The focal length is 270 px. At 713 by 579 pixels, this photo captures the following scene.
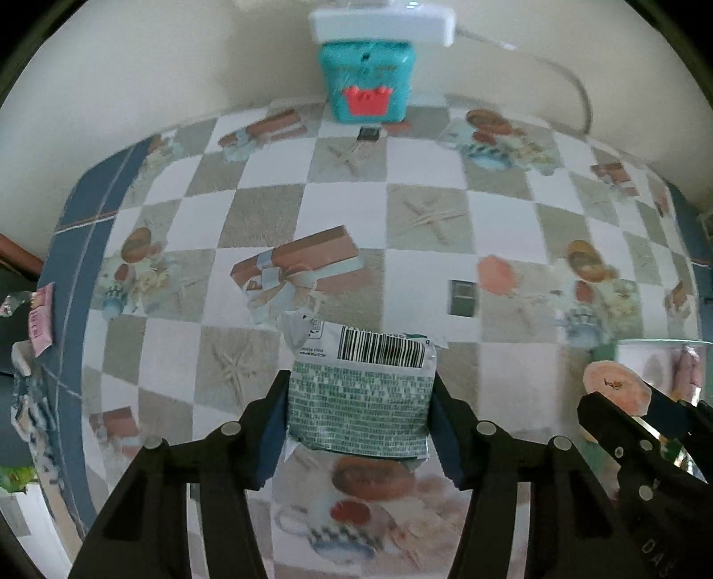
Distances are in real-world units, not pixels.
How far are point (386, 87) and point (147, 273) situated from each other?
271mm

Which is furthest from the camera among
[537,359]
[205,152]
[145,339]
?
[205,152]

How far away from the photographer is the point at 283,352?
0.176 meters

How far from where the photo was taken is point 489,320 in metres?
0.171

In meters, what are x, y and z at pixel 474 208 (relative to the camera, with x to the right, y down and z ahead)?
(0.094, -0.078, 0.193)

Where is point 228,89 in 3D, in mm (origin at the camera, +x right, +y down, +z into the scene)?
(-155, -265, 229)

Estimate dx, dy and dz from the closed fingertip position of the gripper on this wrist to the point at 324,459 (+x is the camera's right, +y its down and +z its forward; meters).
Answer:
(-0.020, 0.064, 0.026)

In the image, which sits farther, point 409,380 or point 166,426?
point 166,426

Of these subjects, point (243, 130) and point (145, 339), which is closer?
point (145, 339)

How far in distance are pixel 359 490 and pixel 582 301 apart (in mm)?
222

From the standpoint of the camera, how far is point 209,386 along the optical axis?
0.172 metres

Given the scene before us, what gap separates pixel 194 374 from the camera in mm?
175

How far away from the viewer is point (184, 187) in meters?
0.224

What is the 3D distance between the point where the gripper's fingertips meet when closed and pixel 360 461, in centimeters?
6.9

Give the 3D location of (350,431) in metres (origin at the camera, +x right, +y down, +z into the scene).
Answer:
(-0.002, 0.047, 0.095)

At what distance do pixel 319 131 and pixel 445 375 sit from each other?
0.244 m

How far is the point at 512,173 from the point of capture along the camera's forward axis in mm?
202

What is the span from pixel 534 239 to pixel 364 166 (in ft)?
0.505

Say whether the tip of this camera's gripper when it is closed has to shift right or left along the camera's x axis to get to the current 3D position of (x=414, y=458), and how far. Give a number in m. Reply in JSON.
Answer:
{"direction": "right", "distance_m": 0.024}

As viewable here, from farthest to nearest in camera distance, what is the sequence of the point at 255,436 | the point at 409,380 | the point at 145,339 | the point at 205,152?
the point at 205,152 → the point at 145,339 → the point at 409,380 → the point at 255,436

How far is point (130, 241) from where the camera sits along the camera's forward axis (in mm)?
214

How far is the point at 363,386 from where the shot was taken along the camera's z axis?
9.8 cm

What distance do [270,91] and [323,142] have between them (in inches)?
4.96

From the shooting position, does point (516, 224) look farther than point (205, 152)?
No

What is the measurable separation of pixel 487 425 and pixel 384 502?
0.116 m

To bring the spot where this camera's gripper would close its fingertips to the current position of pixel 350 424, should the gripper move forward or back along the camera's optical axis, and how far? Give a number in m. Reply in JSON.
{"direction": "back", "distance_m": 0.035}

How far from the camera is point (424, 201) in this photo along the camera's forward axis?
0.197 meters
